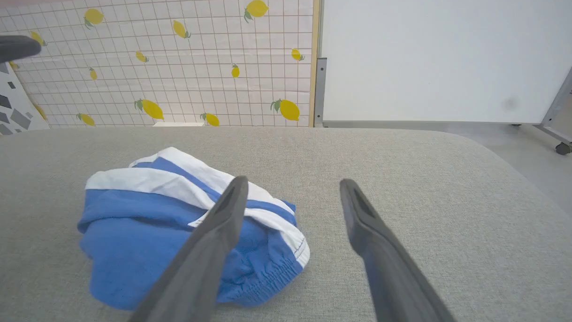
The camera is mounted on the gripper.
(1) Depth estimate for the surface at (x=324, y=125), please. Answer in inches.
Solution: It's roughly 46.6 in from the lens.
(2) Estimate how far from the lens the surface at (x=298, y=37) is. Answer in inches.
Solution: About 31.7 in from the camera.
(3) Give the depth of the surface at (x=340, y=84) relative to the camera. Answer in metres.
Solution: About 1.040 m.
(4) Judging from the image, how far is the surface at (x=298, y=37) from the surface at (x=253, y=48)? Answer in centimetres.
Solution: That's roughly 16.7 cm.
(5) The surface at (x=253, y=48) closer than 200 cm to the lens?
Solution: yes
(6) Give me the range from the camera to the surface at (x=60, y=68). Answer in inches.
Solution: The camera is 35.2 in from the surface at (x=60, y=68).
